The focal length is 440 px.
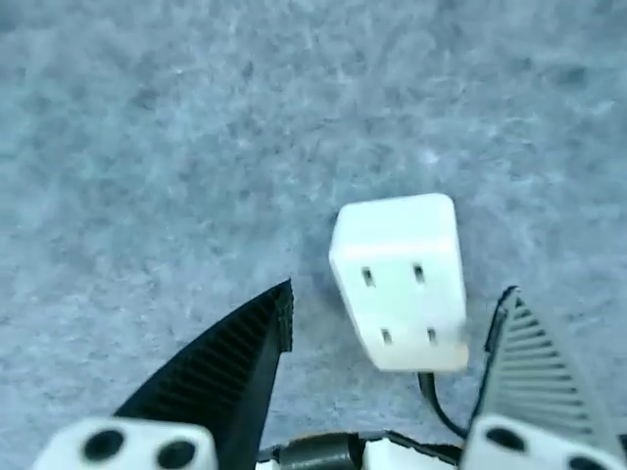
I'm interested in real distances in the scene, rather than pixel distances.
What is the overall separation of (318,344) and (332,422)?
5.0 cm

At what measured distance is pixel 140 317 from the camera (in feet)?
0.48

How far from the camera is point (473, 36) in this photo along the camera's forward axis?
0.09 metres

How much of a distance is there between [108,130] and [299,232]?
0.178ft

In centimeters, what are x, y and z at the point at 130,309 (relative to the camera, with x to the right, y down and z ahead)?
(-5.9, 2.4, 14.3)

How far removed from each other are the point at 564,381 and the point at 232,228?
0.283 feet

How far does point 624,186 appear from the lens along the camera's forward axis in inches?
4.50

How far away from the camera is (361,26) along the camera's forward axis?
0.09 meters

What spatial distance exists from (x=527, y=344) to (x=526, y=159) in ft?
0.15

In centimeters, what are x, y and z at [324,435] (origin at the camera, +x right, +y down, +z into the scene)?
(0.5, 8.6, 19.1)

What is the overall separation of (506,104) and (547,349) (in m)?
0.06

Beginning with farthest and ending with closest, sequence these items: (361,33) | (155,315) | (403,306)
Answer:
(155,315) → (403,306) → (361,33)

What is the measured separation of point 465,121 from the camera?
4.11 inches

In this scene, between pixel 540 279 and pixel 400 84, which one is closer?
pixel 400 84

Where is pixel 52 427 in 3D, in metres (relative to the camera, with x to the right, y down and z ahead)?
(-0.110, 0.081, 0.187)

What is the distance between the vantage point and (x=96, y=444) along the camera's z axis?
0.07m

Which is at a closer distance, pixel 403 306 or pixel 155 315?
pixel 403 306

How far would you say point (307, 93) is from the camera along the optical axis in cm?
10.1

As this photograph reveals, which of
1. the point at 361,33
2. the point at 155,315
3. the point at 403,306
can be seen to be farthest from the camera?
the point at 155,315

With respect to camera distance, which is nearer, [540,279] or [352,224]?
[352,224]

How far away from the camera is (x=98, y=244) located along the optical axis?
12.7cm

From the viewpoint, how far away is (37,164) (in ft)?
0.37

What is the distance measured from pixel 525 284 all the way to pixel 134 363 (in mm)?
135
